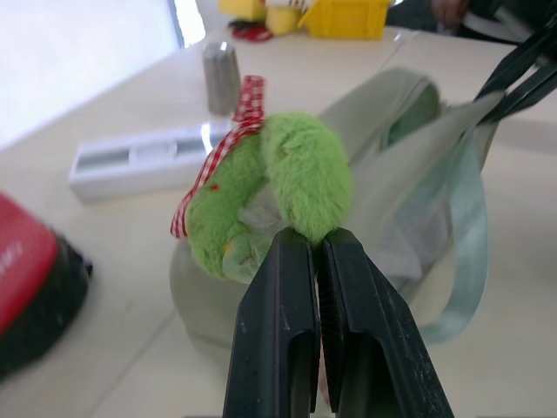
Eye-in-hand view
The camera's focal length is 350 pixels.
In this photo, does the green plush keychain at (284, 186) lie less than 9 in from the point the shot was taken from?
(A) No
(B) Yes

B

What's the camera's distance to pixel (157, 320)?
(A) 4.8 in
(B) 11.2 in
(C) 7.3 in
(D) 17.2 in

B

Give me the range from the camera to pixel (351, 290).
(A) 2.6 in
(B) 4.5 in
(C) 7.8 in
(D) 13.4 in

A

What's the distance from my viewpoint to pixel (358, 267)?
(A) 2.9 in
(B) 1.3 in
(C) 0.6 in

A

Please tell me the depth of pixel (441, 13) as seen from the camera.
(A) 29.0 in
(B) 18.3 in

A

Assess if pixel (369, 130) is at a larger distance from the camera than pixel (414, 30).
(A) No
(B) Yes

A

